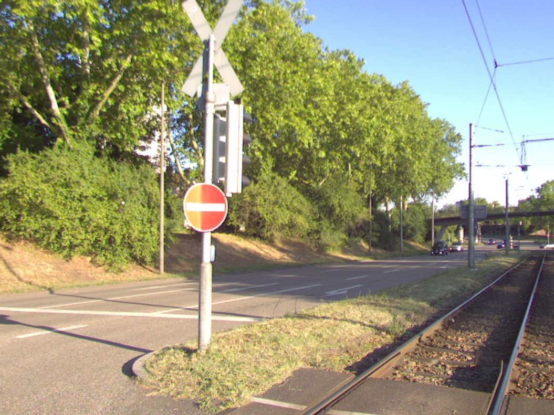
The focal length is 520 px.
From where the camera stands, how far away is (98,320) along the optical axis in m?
11.0

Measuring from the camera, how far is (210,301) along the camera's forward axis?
14595 millimetres

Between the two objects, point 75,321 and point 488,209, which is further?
point 488,209

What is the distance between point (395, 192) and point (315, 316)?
60102 mm

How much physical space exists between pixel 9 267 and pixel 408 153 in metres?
50.2

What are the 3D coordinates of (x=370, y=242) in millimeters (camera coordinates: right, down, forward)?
(10201, 3656, 56470)

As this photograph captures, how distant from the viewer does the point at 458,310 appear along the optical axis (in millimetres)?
12446

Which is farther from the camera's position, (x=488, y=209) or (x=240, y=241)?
(x=240, y=241)

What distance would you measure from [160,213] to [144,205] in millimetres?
1288

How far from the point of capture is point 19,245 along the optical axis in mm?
24099

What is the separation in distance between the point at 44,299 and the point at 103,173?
12.8 m

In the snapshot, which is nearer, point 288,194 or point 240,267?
point 240,267

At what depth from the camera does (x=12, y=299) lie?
16.8 metres

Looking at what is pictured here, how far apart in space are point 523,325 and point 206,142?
98.0 feet

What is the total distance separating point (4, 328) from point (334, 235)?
44240 millimetres

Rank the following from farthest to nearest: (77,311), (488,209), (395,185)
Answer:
(395,185)
(488,209)
(77,311)

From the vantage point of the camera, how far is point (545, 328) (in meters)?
9.79

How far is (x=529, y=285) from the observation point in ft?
66.2

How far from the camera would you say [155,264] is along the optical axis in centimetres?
2712

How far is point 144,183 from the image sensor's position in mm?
27080

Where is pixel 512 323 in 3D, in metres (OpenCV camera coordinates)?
(4.80, 2.30, 10.42)

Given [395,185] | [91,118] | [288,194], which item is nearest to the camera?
[91,118]

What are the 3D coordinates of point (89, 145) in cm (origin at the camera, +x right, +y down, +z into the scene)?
(-961, -308, 2727)
